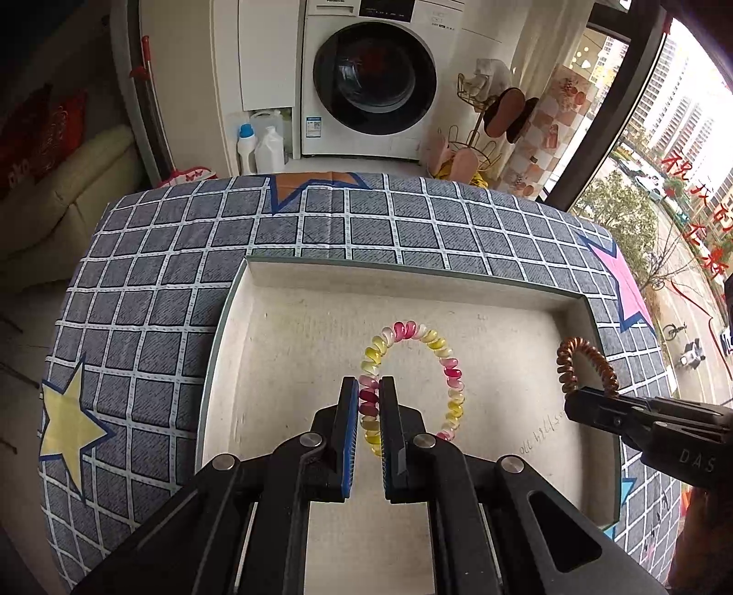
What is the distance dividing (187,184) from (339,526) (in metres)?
0.362

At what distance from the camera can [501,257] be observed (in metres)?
0.256

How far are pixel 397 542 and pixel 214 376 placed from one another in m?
0.148

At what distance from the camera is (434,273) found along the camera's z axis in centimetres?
19.3

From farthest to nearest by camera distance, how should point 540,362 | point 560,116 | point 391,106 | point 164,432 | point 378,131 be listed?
point 378,131
point 391,106
point 560,116
point 540,362
point 164,432

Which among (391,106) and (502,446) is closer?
(502,446)

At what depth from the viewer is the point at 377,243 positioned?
24.2cm

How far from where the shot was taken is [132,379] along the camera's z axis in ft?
0.505

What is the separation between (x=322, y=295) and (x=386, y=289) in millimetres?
48

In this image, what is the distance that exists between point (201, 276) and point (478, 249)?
252 mm

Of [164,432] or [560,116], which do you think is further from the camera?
[560,116]

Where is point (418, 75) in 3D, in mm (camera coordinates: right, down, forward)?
(173, -833, 719)

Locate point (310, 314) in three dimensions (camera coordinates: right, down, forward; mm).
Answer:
(-42, 1, 198)

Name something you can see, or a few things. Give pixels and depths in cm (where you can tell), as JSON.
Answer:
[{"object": "pink-and-yellow coil bracelet", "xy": [414, 380]}, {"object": "white tray", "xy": [293, 330], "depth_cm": 19.1}]

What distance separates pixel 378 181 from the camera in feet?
0.921

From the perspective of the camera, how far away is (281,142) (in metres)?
1.014

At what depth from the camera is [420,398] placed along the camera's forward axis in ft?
0.579

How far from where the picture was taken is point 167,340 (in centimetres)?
17.5
